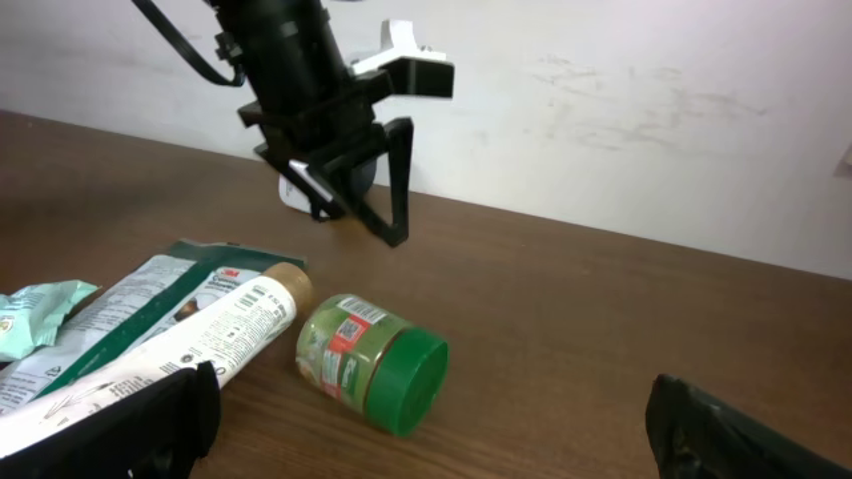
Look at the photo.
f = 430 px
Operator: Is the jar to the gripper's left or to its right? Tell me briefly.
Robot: Left.
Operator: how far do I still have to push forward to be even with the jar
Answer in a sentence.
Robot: The jar is 5.4 inches ahead.
